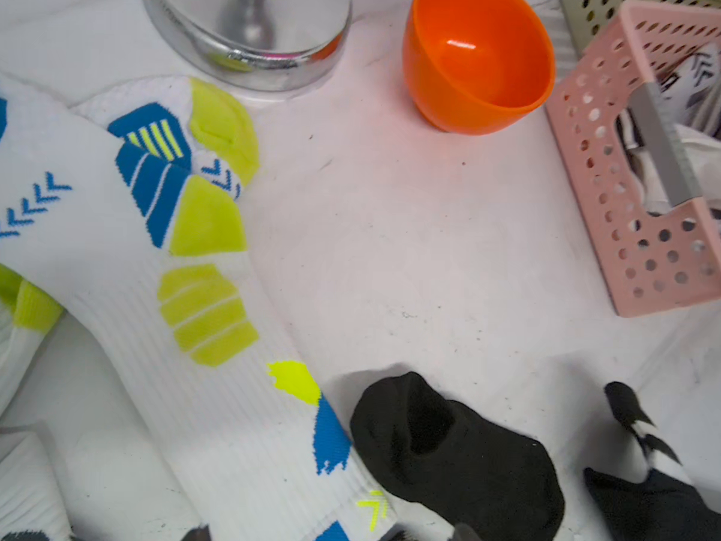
Width across the black sock at (442, 457), please. In millimeters, please. Tell me briefly.
Maybe 63 mm.
Depth-wise, which is further back, the pink basket at (666, 264) or the black sock at (442, 457)? Answer in a sentence.
That would be the pink basket.
